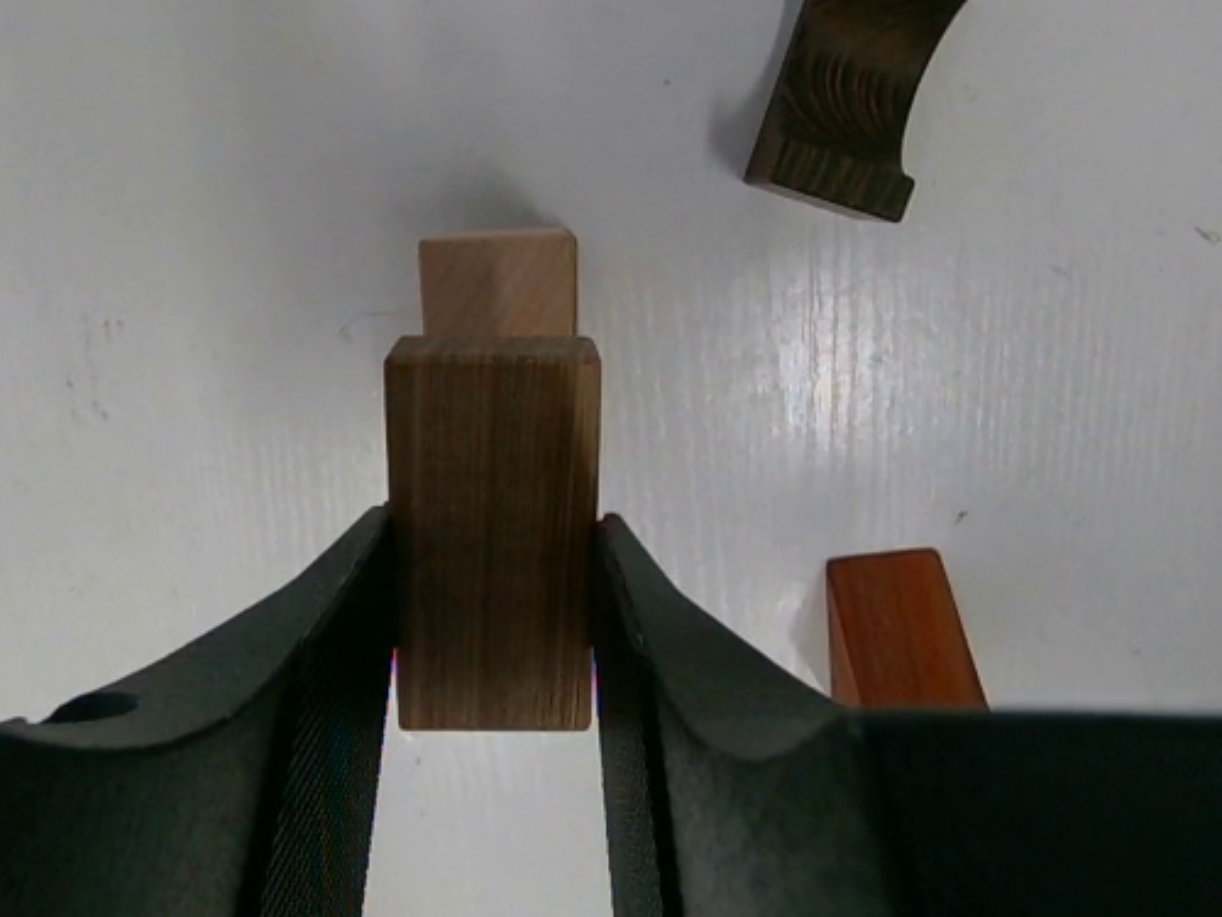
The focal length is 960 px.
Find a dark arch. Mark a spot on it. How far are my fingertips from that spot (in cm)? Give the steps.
Where the fingertips would meet: pixel (496, 533), depth ≈ 14.9 cm
Dark arch: pixel (873, 55), depth ≈ 20.3 cm
Forward = object depth - fingertip depth = 20.3 - 14.9 = 5.4 cm
Right of the fingertips ≈ 7.8 cm
Down from the fingertips ≈ -9.5 cm
Distance = √(forward² + right² + down²) = √(5.4² + 7.8² + (-9.5)²) = 13.4 cm
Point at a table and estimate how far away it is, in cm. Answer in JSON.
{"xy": [98, 169], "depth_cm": 22.5}
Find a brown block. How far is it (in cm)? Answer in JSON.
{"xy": [494, 487], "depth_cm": 13.4}
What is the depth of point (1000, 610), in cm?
25.1
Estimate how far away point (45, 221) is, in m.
0.23
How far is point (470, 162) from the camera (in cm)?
22.4
